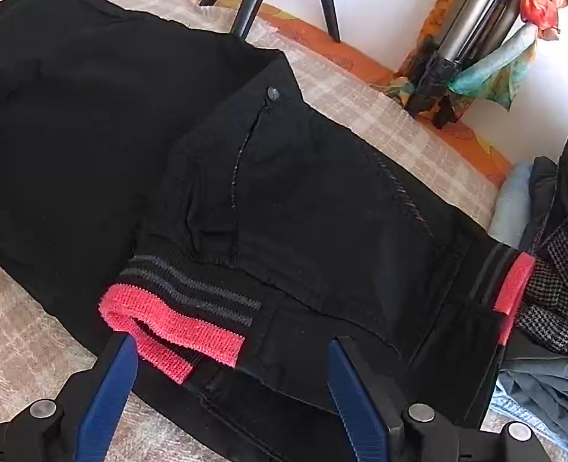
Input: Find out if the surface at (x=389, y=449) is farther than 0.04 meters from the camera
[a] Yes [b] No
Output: a
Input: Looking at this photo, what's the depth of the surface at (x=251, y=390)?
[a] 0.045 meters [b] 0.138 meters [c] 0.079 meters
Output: b
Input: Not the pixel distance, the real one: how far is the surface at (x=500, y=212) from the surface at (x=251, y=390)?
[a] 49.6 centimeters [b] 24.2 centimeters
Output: b
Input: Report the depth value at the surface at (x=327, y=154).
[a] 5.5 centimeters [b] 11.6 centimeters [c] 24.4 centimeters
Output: c
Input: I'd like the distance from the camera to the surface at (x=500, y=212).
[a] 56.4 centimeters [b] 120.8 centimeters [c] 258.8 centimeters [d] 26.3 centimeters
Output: d
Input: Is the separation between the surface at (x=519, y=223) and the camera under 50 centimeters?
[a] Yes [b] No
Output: a
